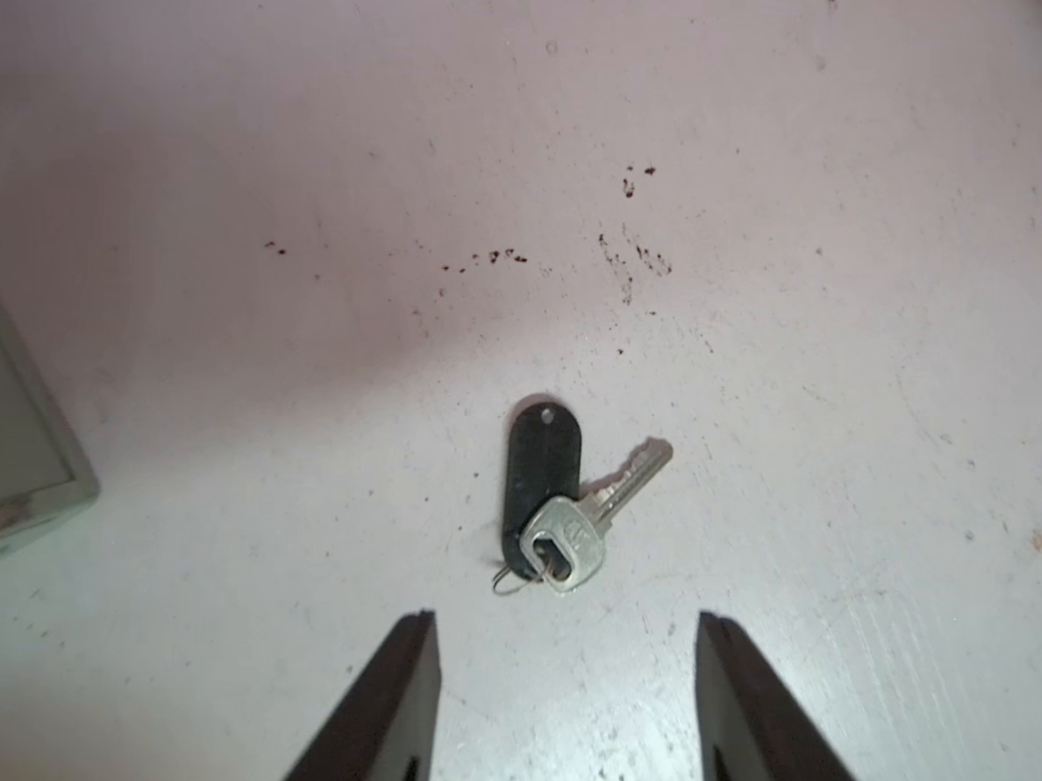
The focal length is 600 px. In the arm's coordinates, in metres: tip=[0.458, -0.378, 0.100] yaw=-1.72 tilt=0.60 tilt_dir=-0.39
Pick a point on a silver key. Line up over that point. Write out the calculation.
Silver key: pixel (568, 525)
Going straight down, the gripper lands at: (517, 533)
Gap right in the picture ≈ 0.015 m
Gap up in the picture ≈ 0.001 m
Picture right, in the arm's axes = (cos(yaw), sin(yaw)) = (cos(-1.72), sin(-1.72)) = (-0.149, -0.989)
Picture up, in the arm's axes = (-sin(yaw), cos(yaw)) = (0.989, -0.149)
Move = gap right × picture right + gap up × picture up = 0.015 × (-0.149, -0.989) + 0.001 × (0.989, -0.149) = (-0.001, -0.015) m
New position = tip + move = (0.458, -0.378) + (-0.001, -0.015) = (0.457, -0.393) m
Length of the move = √((-0.001)² + (-0.015)²) = 0.015 m
Already lined up (within 0.02 m)? 0.015 < 0.02, so yes
